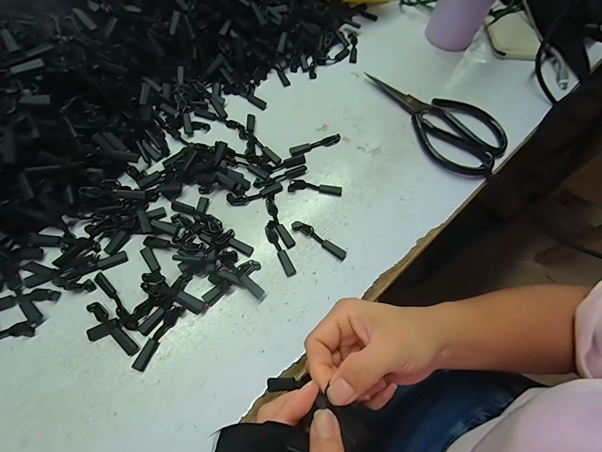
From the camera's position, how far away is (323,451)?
0.584ft

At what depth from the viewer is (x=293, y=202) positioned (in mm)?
314

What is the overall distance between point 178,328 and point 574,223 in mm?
1235

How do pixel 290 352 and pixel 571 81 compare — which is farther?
pixel 571 81

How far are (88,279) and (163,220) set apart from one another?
7.8 cm

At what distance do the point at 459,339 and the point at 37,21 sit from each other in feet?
1.41

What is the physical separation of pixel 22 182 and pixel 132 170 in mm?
84

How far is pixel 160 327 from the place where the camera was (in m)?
0.26

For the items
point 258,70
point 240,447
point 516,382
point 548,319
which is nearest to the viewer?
point 240,447

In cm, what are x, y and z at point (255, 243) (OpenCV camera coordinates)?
(-4.3, 1.6, 29.2)

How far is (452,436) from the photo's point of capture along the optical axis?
0.931ft

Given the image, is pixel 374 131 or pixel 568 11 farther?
pixel 568 11

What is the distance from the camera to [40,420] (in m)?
0.23

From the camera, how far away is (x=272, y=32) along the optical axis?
35.8 centimetres

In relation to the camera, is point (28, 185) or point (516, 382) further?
point (516, 382)

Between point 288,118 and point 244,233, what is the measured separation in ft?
0.49

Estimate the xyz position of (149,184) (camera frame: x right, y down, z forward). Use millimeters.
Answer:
(-150, -41, 306)

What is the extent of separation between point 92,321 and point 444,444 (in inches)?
12.78

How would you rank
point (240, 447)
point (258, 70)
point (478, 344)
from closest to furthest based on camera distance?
1. point (240, 447)
2. point (478, 344)
3. point (258, 70)

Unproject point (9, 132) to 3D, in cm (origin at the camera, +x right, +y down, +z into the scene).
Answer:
(-22.6, -7.2, 24.0)

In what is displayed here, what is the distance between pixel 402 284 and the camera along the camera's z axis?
2.449 feet

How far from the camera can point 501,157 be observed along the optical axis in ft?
1.16

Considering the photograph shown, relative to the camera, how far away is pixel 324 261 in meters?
0.29
